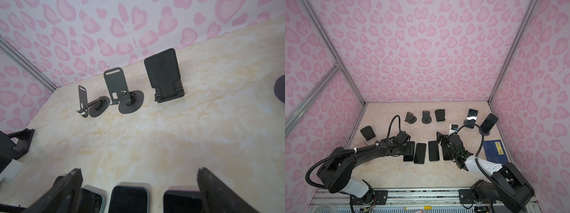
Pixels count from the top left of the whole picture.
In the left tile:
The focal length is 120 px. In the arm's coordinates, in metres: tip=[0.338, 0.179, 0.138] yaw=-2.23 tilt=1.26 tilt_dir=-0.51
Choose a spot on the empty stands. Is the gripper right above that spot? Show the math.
Empty stands: pixel (164, 73)
Spot straight below the gripper: (172, 198)
Error right in the picture: about 0.038 m (measured in the arm's xy plane; from this camera angle, the point appears left of the landing spot)
Error up in the picture: about 0.208 m
Picture right, in the arm's axes = (cos(yaw), sin(yaw)) = (cos(-2.23), sin(-2.23)) = (-0.612, -0.790)
Picture up, in the arm's axes = (-sin(yaw), cos(yaw)) = (0.790, -0.612)
Move = error right * picture right + error up * picture up = 0.038 * (-0.612, -0.790) + 0.208 * (0.790, -0.612) = (0.141, -0.157) m
New position = tip + move = (0.338, 0.179) + (0.141, -0.157) = (0.479, 0.022) m
Distance to move = sqrt(0.141^2 + (-0.157)^2) = 0.211 m
Lined up (within 0.02 m)? 0.211 >= 0.02, so no
